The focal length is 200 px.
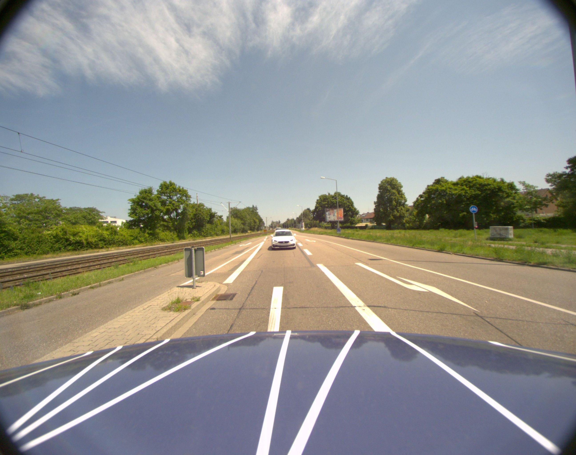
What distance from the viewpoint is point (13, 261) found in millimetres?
15903

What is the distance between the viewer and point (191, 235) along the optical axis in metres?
46.3

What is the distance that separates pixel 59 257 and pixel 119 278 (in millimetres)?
18389

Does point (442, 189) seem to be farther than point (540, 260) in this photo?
Yes

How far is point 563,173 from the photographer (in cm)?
2594

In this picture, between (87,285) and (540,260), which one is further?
(540,260)

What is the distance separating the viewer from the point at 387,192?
55.6 m

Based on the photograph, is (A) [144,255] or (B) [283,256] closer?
(B) [283,256]

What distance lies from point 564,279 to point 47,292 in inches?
606

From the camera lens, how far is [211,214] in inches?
2148

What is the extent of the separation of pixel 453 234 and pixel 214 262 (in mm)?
26013

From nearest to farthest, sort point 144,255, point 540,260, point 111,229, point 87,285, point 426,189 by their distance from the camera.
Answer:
point 87,285, point 540,260, point 144,255, point 111,229, point 426,189

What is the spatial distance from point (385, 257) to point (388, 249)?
408 centimetres

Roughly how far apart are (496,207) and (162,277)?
1839 inches

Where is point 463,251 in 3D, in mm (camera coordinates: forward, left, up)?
(10264, -8840, -1107)

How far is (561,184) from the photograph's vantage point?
2497 centimetres

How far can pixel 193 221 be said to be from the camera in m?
46.0

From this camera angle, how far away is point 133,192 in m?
29.7

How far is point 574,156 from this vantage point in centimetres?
2538

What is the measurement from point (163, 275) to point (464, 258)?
13817mm

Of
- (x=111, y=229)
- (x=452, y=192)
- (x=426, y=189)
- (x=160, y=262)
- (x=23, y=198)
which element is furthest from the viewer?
(x=23, y=198)

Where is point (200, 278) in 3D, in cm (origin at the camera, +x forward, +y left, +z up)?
(501, 220, -122)

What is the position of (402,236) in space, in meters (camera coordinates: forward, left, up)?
(20.92, -11.70, -0.74)
